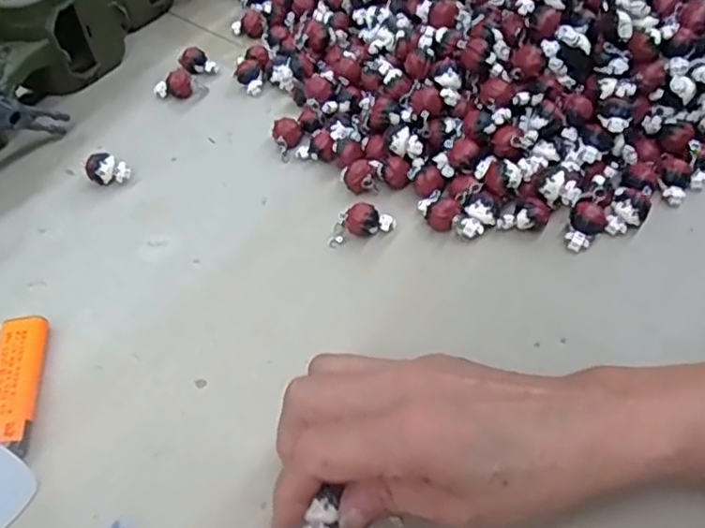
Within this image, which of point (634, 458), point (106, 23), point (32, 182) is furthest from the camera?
point (106, 23)

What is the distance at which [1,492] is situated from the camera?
0.292 meters

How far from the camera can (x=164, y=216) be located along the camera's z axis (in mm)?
431

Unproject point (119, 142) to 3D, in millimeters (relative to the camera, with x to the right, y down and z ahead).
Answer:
(-167, -87, 478)

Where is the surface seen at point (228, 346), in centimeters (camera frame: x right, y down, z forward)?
(-6.7, 4.5, 36.2)

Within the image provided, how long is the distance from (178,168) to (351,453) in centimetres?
27.5

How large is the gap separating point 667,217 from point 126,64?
1.379ft

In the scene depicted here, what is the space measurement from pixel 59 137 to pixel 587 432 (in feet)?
1.344

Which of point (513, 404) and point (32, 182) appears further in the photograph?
point (32, 182)

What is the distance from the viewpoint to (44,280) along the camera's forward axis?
0.404 m

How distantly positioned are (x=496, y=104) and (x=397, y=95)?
0.062m

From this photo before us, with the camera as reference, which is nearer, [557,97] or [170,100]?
[557,97]

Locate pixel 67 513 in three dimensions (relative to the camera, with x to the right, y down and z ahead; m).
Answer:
(-0.131, 0.114, 0.305)

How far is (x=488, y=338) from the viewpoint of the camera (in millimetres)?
351

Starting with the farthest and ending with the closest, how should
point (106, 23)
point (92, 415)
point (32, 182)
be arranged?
point (106, 23), point (32, 182), point (92, 415)

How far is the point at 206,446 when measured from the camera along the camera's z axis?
32.2 cm

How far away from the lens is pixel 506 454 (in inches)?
9.80

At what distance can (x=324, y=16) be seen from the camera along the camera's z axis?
51.1 cm

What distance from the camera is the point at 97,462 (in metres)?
0.323

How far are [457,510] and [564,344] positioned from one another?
0.413 ft

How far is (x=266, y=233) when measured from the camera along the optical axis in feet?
1.361

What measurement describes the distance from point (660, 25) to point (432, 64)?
0.449 feet

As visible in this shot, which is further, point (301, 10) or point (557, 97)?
point (301, 10)
